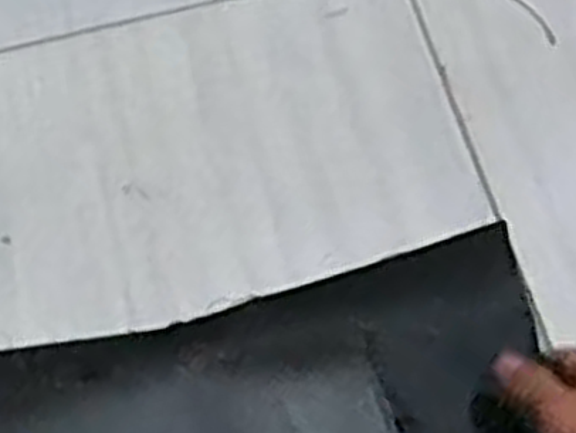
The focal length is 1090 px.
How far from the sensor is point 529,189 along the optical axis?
2.226 ft

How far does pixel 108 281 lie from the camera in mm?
656

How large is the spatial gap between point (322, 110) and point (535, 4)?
0.163 m

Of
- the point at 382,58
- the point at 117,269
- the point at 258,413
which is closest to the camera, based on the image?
the point at 258,413

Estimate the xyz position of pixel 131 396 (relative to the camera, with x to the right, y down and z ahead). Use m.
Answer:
(-0.088, 0.101, 0.604)

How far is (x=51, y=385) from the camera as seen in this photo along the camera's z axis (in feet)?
2.009

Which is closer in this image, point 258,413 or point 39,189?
point 258,413

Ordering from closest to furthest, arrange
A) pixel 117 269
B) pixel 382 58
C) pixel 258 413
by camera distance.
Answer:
pixel 258 413 < pixel 117 269 < pixel 382 58

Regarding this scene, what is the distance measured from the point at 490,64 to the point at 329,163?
12.8 centimetres

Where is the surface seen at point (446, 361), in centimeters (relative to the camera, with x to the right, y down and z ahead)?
(8.8, 8.0, 59.8)

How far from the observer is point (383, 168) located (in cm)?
69.8

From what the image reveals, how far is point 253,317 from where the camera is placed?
0.619m

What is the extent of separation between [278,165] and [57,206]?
143 millimetres

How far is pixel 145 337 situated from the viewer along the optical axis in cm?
62.8

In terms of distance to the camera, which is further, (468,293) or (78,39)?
(78,39)

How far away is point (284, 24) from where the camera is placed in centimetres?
75.6

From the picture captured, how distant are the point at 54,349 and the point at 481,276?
0.814 ft

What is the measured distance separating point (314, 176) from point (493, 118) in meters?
0.122

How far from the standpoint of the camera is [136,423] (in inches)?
23.39

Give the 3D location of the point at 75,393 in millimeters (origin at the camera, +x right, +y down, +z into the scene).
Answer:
(-119, 100, 608)

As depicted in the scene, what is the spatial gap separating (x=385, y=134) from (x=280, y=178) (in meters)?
0.074

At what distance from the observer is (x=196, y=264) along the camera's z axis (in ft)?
2.173

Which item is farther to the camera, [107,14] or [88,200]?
[107,14]
